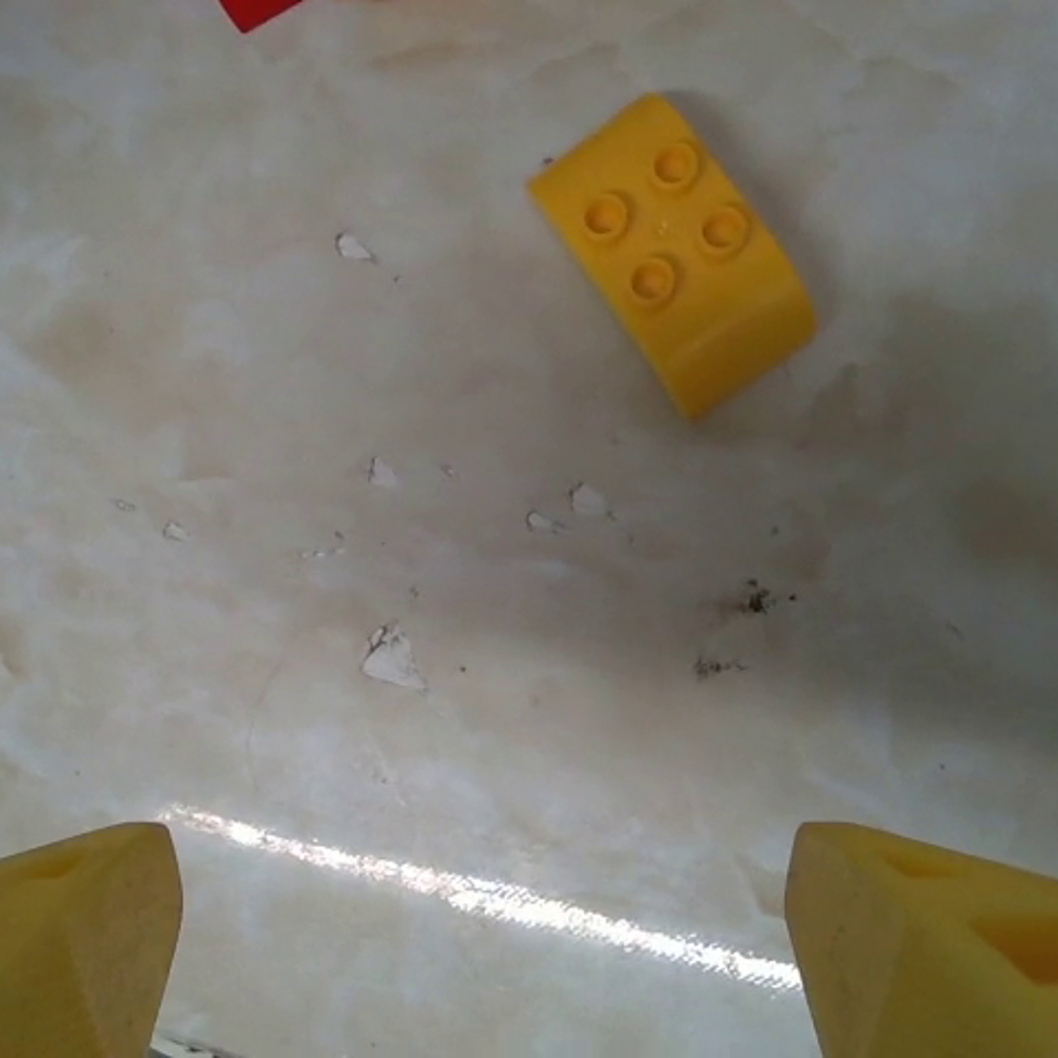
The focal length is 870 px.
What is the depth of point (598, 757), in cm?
18.7
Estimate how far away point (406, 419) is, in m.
0.200
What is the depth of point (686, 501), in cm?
18.4
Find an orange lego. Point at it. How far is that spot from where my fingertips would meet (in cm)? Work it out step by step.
Where the fingertips would meet: pixel (484, 865), depth: about 9.3 cm
Orange lego: pixel (691, 270), depth: about 16.6 cm
Ahead = object depth - fingertip depth = 16.6 - 9.3 = 7.3 cm
Right of the fingertips: about 4.0 cm
Down from the fingertips: about -8.7 cm
Straight-line distance = sqrt(ahead^2 + right^2 + down^2) = sqrt(7.3^2 + 4.0^2 + (-8.7)^2) = 12.0 cm
